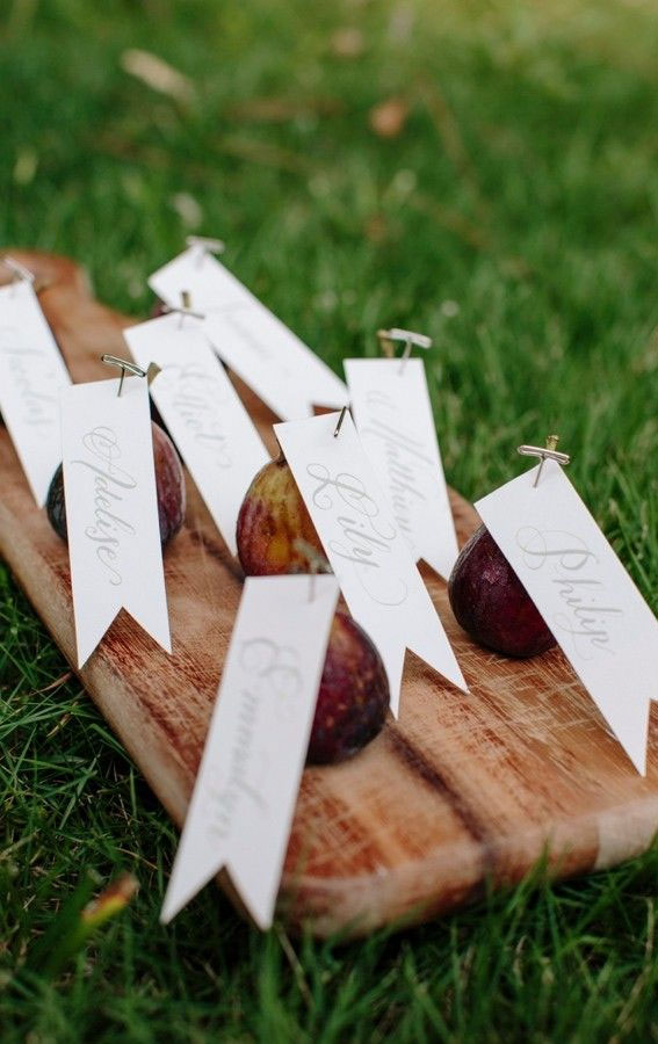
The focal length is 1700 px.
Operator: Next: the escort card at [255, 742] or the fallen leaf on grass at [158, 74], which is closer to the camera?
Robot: The escort card is closer.
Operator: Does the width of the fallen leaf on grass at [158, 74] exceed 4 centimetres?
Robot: Nope.
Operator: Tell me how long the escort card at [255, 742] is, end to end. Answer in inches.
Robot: Looks like 3.9 inches.
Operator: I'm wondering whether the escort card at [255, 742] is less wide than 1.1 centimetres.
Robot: Nope.
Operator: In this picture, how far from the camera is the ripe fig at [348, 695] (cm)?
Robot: 48.4 centimetres.
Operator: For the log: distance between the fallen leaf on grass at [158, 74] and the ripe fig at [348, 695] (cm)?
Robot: Around 80.2 centimetres, point to point.
